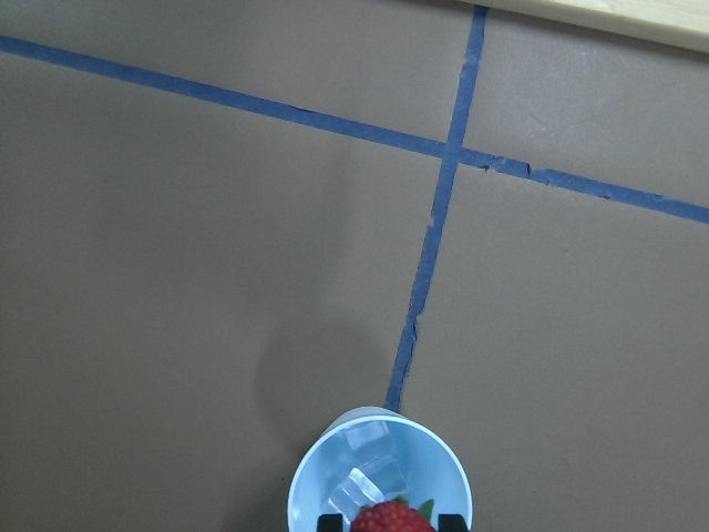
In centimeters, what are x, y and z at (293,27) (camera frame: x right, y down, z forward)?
(-3.9, -15.1, 32.1)

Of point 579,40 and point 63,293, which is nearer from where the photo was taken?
point 63,293

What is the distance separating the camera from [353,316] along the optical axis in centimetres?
30.7

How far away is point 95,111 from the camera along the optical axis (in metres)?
0.31

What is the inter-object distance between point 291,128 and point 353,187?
53mm

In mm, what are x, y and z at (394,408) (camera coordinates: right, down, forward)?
(23, 82, 303)

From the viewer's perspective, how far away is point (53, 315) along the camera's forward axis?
11.89 inches

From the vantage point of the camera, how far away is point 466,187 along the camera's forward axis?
31.5 centimetres

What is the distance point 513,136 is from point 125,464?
30.2 centimetres

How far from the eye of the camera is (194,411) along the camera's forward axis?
0.30 m

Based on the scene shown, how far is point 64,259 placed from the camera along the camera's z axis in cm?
30.5

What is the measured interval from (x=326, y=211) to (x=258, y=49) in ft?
0.36

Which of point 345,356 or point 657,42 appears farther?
point 657,42

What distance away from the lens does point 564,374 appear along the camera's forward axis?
0.31m

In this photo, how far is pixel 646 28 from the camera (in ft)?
1.04

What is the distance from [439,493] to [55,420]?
8.65 inches

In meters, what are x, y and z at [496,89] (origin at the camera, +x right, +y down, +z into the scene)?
(0.088, -0.112, 0.321)

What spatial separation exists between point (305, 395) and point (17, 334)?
0.565 ft

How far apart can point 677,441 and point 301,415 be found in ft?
0.74

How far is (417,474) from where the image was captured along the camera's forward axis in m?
0.28
